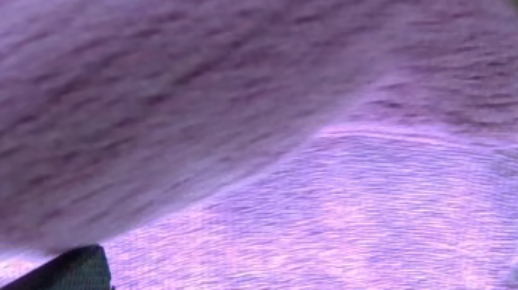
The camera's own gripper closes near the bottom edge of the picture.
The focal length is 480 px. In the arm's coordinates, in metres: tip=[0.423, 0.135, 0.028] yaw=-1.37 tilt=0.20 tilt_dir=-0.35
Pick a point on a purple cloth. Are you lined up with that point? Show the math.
Purple cloth: at (196, 76)
Spot straight below the gripper: (305, 196)
Error right in the picture ≈ -0.027 m
Error up in the picture ≈ 0.035 m
Picture right, in the arm's axes = (cos(yaw), sin(yaw)) = (cos(-1.37), sin(-1.37)) = (0.199, -0.980)
Picture up, in the arm's axes = (-sin(yaw), cos(yaw)) = (0.980, 0.199)
Move = error right × picture right + error up × picture up = -0.027 × (0.199, -0.980) + 0.035 × (0.980, 0.199) = (0.029, 0.033) m
New position = tip + move = (0.423, 0.135) + (0.029, 0.033) = (0.452, 0.168) m
Length of the move = √(0.029² + 0.033²) = 0.044 m
Lined up (within 0.02 m)? 0.044 ≥ 0.02, so no
